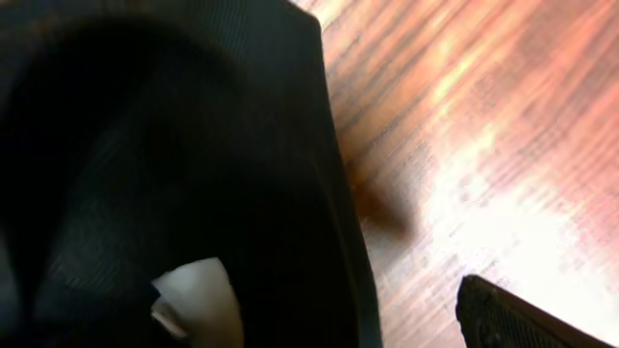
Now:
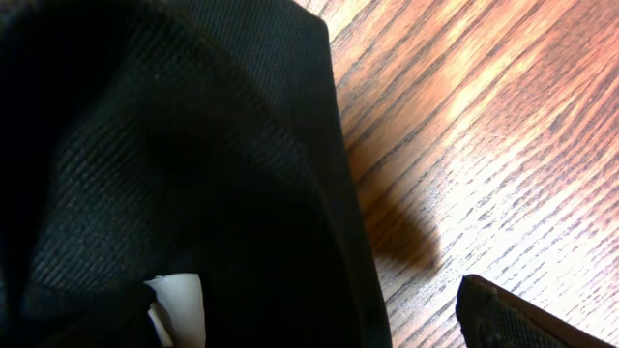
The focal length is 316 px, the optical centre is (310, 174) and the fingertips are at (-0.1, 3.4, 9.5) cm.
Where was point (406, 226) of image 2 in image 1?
[391, 207]
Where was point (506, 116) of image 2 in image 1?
[484, 103]
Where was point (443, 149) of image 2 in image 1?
[425, 134]
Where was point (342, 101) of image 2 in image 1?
[332, 88]
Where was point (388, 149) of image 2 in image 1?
[375, 134]
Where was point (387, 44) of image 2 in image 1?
[374, 36]
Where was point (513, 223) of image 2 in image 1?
[489, 202]
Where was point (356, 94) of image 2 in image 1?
[345, 82]
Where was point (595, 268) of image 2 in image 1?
[564, 242]
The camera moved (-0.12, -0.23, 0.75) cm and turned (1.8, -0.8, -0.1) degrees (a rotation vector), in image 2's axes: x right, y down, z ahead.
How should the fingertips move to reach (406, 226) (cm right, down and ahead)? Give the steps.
Match in image 1: (391, 207)
Lens distortion: small
Without the rotation = (391, 207) rotated by (-1.8, 0.8, 0.1) degrees = (396, 217)
Parallax in x = 396 - 406 = -10 px
Pixels from centre = 396 - 310 = 86 px
Depth = (focal length * move right - pixels from centre * move ahead) / parallax = (316 * (-0.12) - 86 * 0.75) / (-10) = (-37.92 - 64.5) / (-10) = -102.42 / (-10) = 10.2 cm
Right of the camera = (x - centre x) * depth / focal length = (406 - 310) * 10.2 / 316 = 3.1 cm
Down from the camera = (y - centre y) * depth / focal length = (226 - 174) * 10.2 / 316 = 1.7 cm
From the fingertips = (right, down, depth) - fingertips = (3.1, 1.7, 10.2) - (-0.1, 3.4, 9.5) = (3.2, -1.7, 0.7) cm
Would the fingertips close on that exact spot? maybe
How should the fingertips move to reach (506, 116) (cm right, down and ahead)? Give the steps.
Match in image 1: (484, 103)
Lens distortion: small
Without the rotation = (484, 103) rotated by (-1.8, 0.8, 0.1) degrees = (489, 113)
Parallax in x = 489 - 506 = -17 px
Pixels from centre = 489 - 310 = 179 px
Depth = (focal length * move right - pixels from centre * move ahead) / parallax = (316 * (-0.12) - 179 * 0.75) / (-17) = (-37.92 - 134.25) / (-17) = -172.17 / (-17) = 10.1 cm
Right of the camera = (x - centre x) * depth / focal length = (506 - 310) * 10.1 / 316 = 6.3 cm
Down from the camera = (y - centre y) * depth / focal length = (116 - 174) * 10.1 / 316 = -1.9 cm
From the fingertips = (right, down, depth) - fingertips = (6.3, -1.9, 10.1) - (-0.1, 3.4, 9.5) = (6.4, -5.3, 0.6) cm
Would the fingertips close on that exact spot? no
